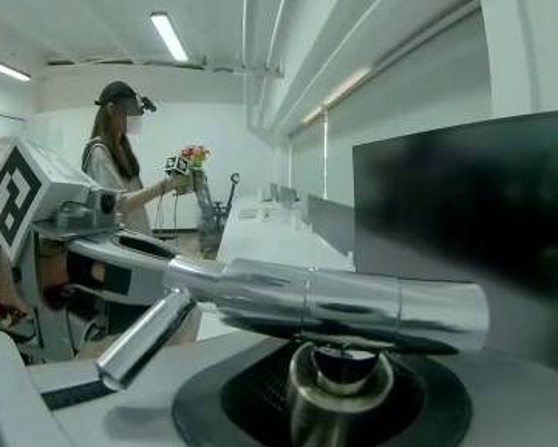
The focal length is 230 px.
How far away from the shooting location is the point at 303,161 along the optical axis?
9.557ft

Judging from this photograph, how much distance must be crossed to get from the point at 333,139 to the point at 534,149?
1861 millimetres

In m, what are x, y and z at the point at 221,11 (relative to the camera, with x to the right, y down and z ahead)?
(-0.848, -2.570, 2.261)

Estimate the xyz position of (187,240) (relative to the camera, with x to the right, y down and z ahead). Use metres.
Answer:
(-1.560, 0.303, 4.022)

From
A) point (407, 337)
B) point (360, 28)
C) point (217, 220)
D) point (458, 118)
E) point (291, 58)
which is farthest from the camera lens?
point (217, 220)

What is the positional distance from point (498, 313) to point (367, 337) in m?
0.277

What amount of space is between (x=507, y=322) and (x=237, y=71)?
210.6cm

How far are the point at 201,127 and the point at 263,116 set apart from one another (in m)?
1.210

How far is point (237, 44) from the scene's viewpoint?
9.959ft

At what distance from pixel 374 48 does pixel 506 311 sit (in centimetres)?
121.3

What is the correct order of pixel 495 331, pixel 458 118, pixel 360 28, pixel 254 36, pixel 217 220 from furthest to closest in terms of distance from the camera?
pixel 217 220, pixel 254 36, pixel 360 28, pixel 458 118, pixel 495 331

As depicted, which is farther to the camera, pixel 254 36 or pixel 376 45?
pixel 254 36

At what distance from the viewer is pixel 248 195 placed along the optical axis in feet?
12.952

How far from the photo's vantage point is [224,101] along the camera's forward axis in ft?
12.886

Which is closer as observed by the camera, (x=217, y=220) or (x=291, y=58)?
(x=291, y=58)

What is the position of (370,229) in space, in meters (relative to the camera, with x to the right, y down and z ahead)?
(0.206, 0.017, 0.505)

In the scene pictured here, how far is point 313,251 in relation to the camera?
3.824 feet

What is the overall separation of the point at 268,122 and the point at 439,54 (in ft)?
10.858

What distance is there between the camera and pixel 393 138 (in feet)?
1.231

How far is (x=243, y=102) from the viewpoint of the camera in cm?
395.0

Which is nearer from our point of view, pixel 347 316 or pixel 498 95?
pixel 347 316

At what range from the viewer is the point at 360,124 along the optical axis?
4.396ft

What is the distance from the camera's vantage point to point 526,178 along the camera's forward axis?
0.503 feet
